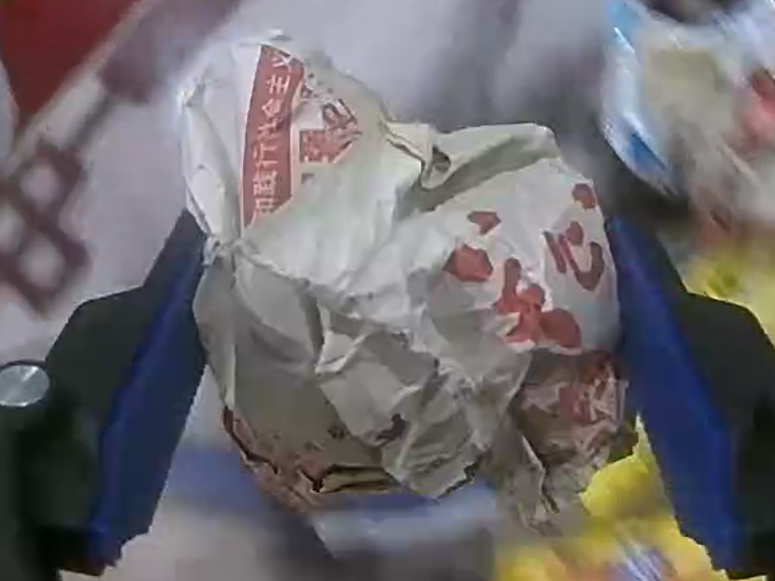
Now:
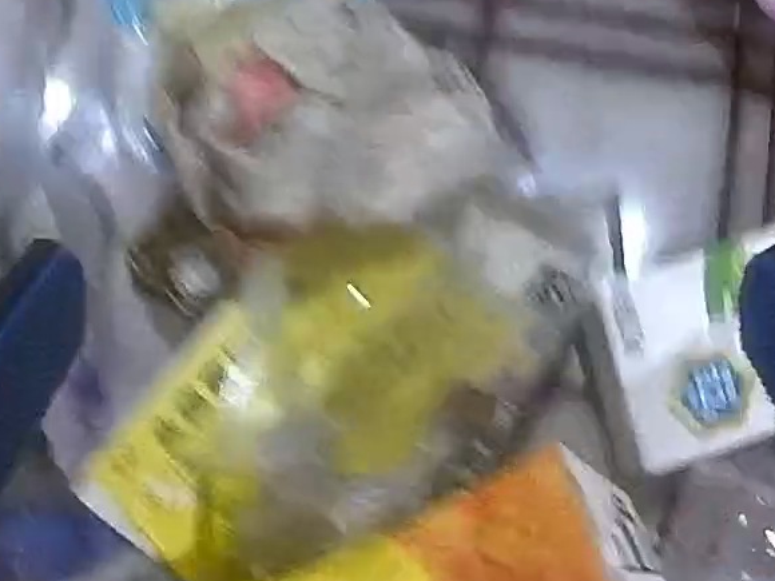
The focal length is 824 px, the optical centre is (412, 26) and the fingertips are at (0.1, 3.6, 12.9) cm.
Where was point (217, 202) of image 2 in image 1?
[713, 197]
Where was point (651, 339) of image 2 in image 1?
out of view
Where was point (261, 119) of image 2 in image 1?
[763, 135]
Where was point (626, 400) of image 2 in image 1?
out of view
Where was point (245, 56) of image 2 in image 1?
[760, 81]
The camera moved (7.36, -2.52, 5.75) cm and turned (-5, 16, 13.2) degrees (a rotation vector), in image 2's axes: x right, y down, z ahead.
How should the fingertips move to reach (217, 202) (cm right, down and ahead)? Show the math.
Match in image 1: (713, 197)
Lens distortion: too large to triangulate
Depth by eye ≈ 18.6 cm
Right of the camera ≈ -4.6 cm
Down from the camera ≈ 4.1 cm
From the fingertips = (right, down, depth) - fingertips = (-4.6, 4.1, 18.6) - (0.1, 3.6, 12.9) = (-4.7, 0.5, 5.7) cm
Is that point where the fingertips would close? no
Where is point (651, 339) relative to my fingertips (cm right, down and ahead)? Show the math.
Match in image 1: out of view, so can't triangulate
Depth by eye ≈ 18.8 cm
Right of the camera ≈ 5.9 cm
Down from the camera ≈ 7.8 cm
From the fingertips = (right, down, depth) - fingertips = (5.9, 7.8, 18.8) - (0.1, 3.6, 12.9) = (5.8, 4.2, 5.9) cm
Is that point where the fingertips would close? no
